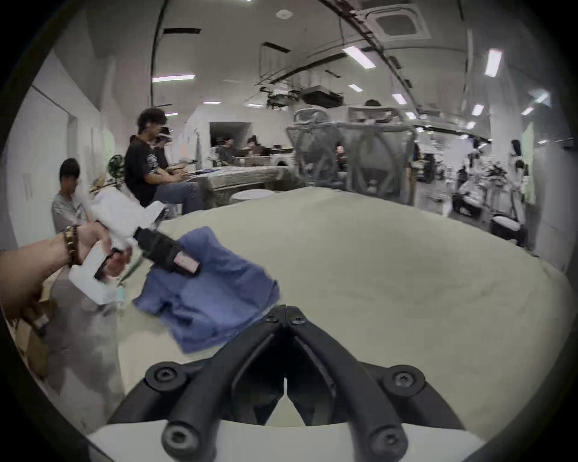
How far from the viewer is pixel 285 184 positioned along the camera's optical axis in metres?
2.076

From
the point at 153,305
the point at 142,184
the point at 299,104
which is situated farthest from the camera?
the point at 299,104

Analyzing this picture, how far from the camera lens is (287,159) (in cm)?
254.4

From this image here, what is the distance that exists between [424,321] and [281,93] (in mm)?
8035

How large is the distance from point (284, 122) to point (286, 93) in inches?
52.62

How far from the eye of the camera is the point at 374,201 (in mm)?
848

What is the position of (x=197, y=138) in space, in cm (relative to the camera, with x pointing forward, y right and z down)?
(515.7, -337.7, -343.1)

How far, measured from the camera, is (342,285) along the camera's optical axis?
0.291m

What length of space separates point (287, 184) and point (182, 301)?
2019 millimetres

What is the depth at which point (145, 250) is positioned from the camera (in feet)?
0.698

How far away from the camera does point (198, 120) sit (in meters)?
4.958

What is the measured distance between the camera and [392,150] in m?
0.804

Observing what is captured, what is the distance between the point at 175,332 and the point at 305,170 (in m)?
1.556

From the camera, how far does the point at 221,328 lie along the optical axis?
0.194m

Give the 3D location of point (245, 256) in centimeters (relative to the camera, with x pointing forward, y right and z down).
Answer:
(39.7, -10.4, 5.9)

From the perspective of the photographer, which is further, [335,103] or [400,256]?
[335,103]

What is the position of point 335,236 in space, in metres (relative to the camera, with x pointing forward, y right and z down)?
(0.476, 0.133, 0.015)

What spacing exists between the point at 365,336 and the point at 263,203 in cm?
74.7

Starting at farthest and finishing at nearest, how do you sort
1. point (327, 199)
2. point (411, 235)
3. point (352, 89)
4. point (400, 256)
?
point (352, 89) > point (327, 199) > point (411, 235) > point (400, 256)

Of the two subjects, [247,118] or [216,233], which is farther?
[247,118]

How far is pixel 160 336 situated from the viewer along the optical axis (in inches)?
7.01

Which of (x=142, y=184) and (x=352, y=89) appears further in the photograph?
(x=352, y=89)

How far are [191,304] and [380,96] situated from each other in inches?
332.54
